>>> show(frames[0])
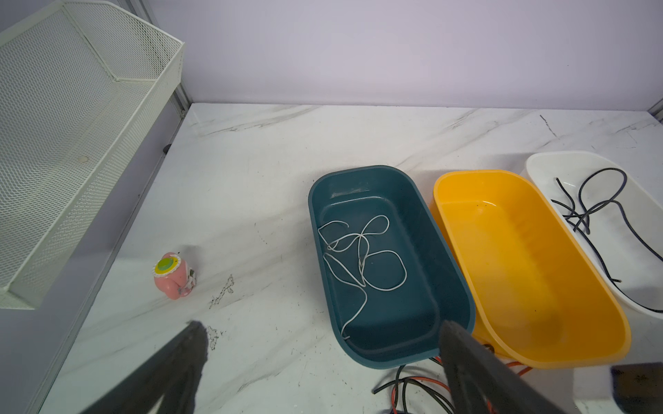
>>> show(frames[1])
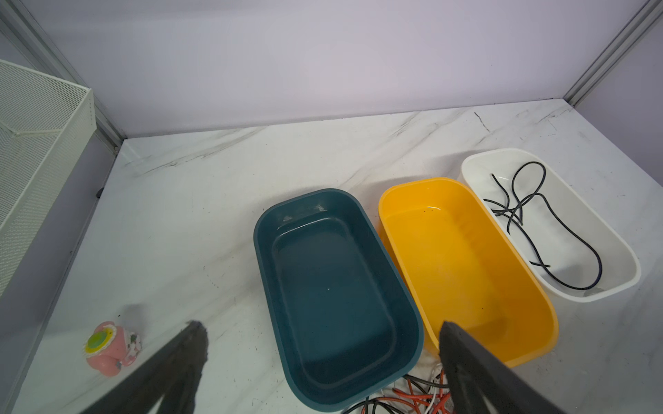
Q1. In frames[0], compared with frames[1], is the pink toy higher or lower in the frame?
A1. higher

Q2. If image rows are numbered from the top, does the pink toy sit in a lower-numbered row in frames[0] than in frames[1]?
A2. yes

